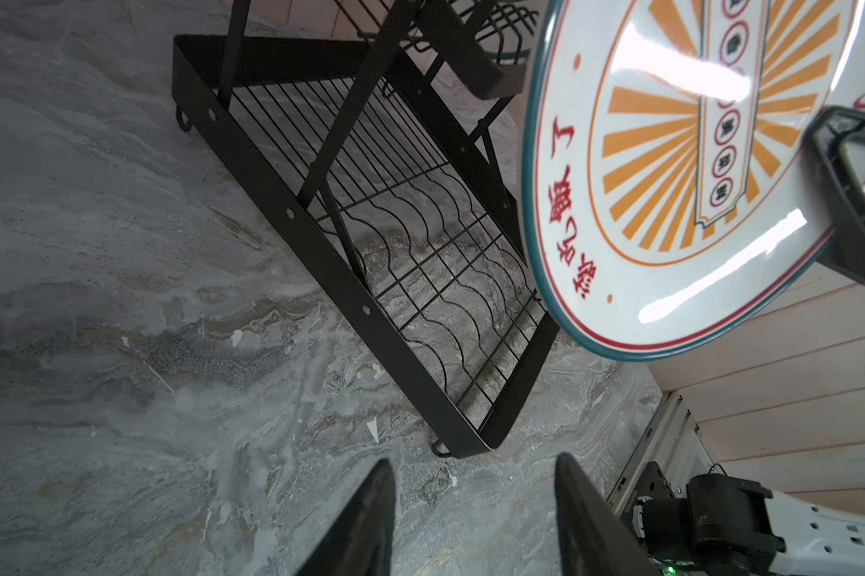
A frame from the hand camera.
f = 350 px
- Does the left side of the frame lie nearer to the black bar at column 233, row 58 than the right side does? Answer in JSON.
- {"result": "yes"}
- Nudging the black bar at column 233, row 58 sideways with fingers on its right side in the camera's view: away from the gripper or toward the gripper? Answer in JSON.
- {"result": "away from the gripper"}
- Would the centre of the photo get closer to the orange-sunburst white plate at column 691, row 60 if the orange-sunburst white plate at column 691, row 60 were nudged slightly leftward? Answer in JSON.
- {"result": "yes"}
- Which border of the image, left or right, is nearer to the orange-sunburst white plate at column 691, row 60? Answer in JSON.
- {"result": "right"}
